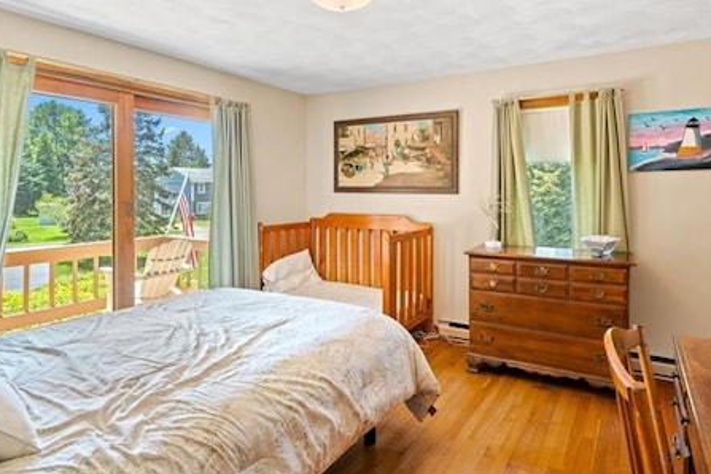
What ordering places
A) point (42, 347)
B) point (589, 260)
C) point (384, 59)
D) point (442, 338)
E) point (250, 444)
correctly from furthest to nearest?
point (442, 338) > point (384, 59) > point (589, 260) > point (42, 347) > point (250, 444)

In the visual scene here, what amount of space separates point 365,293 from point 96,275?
6.44ft

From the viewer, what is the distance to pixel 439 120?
3.83 m

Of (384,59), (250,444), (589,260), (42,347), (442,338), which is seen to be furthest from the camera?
(442,338)

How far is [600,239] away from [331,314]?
191 cm

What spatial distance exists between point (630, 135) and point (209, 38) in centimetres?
301

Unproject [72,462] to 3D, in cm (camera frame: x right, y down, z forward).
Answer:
(-70, 56, 122)

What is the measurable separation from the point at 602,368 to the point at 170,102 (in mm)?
3589

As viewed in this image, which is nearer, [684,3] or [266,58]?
[684,3]

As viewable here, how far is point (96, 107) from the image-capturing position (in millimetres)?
3042

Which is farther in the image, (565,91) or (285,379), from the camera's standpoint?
(565,91)

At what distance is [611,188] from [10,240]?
152 inches

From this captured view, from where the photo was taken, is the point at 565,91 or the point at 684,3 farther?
the point at 565,91

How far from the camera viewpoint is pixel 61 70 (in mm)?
2786

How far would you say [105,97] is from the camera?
3053mm

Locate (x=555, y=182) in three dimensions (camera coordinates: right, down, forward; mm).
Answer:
(1613, -446, 3411)

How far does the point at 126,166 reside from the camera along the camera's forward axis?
3206mm

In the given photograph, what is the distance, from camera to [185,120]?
140 inches

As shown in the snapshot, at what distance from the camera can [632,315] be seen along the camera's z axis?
3168 mm

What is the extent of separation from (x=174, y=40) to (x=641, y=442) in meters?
3.24

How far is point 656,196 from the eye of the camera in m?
2.97

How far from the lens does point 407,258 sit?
3.75 metres

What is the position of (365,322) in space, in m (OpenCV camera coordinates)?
(0.06, 0.42, 2.29)
